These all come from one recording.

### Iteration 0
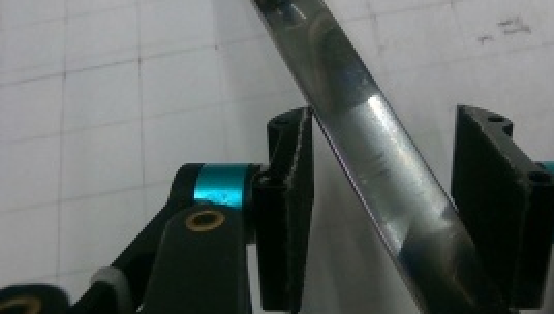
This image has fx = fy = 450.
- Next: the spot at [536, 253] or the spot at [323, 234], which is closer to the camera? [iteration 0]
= spot at [536, 253]

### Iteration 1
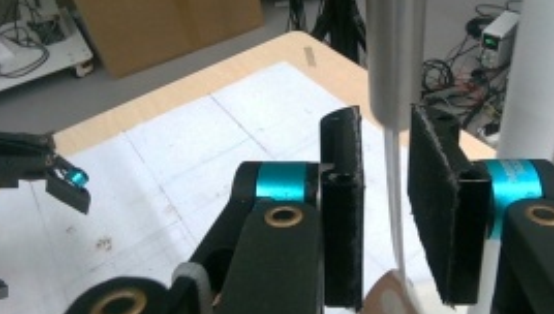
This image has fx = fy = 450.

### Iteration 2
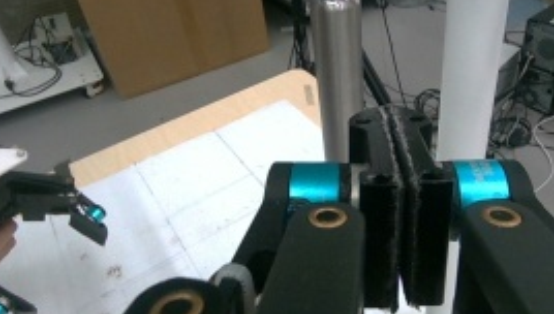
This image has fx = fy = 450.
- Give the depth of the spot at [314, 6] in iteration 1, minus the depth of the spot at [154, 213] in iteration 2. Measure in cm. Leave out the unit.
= 163.1
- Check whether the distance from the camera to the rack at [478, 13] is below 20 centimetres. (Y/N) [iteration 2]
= Y
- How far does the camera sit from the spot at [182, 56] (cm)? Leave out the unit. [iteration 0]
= 13.9
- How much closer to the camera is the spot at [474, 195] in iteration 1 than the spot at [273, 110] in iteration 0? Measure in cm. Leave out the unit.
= 5.3
